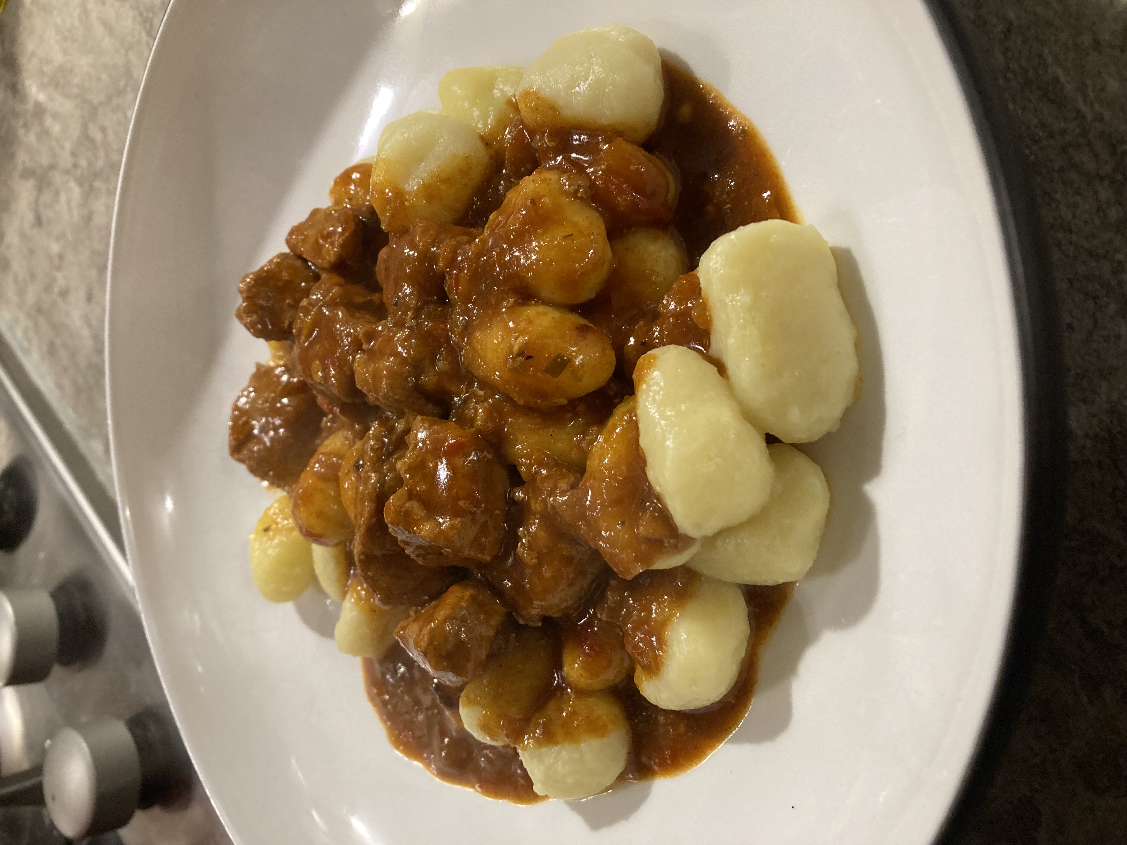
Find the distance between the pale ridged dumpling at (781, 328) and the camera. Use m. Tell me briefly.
About 0.201 m from the camera.
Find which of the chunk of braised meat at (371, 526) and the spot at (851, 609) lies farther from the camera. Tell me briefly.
Looks like the chunk of braised meat at (371, 526).
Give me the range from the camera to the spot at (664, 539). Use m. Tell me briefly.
Maybe 0.208 m.
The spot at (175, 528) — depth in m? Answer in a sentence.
The camera is 0.331 m from the spot at (175, 528).
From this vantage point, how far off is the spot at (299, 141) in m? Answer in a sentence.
I'd say 0.315 m.
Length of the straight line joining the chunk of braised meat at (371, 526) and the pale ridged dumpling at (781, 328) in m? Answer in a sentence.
The distance is about 0.106 m.
